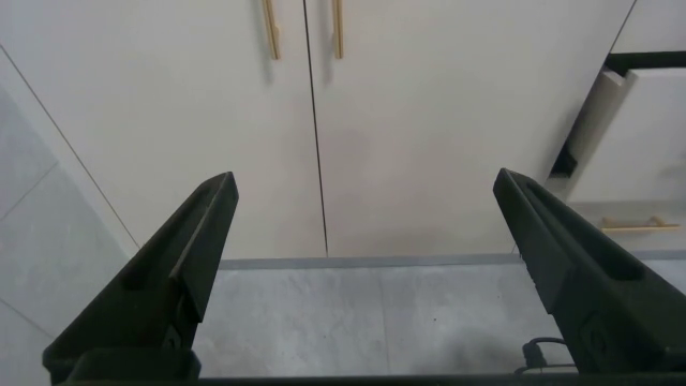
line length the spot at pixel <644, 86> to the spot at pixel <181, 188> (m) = 0.724
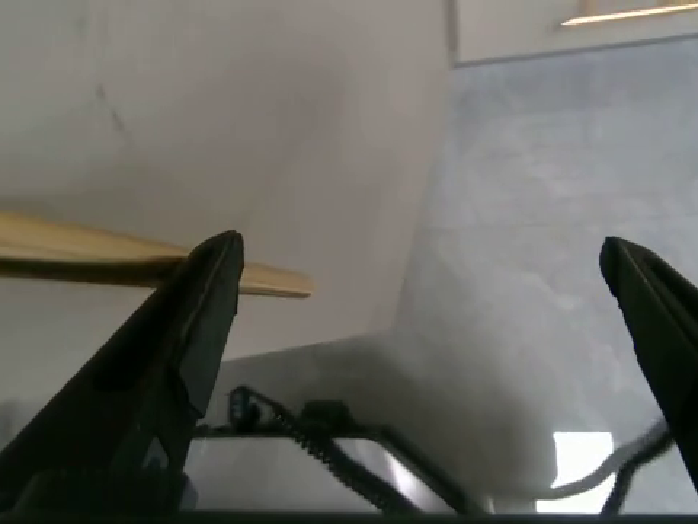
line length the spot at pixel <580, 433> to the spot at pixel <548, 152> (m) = 0.443
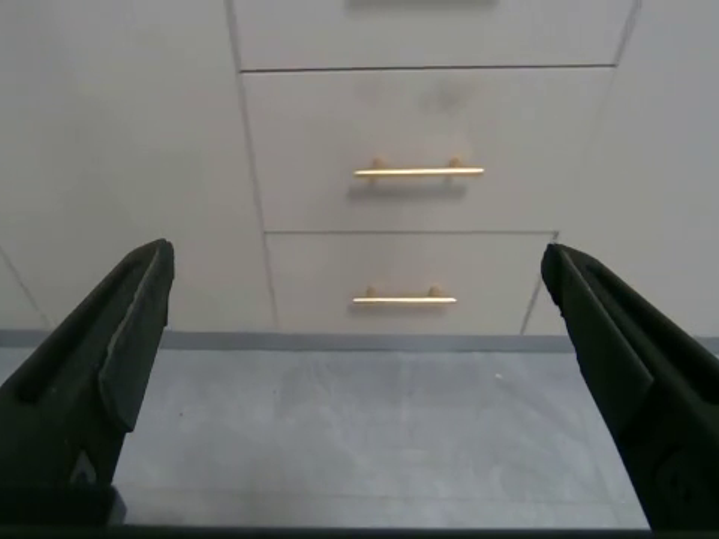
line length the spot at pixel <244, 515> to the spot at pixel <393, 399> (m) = 0.295
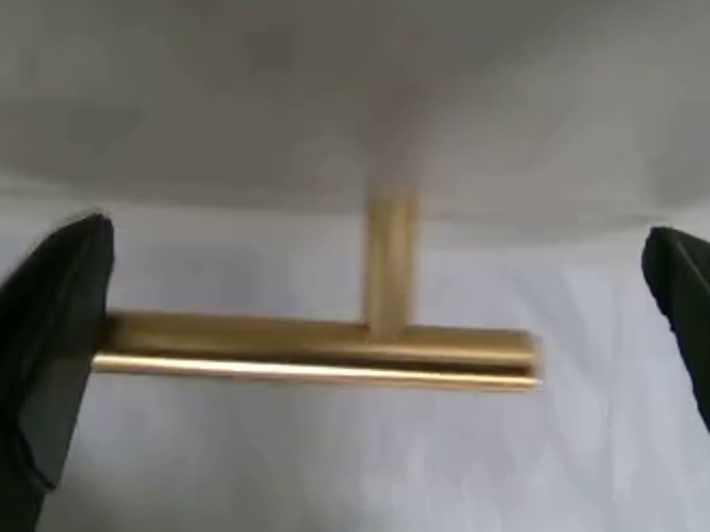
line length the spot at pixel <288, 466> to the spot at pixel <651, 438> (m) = 0.289
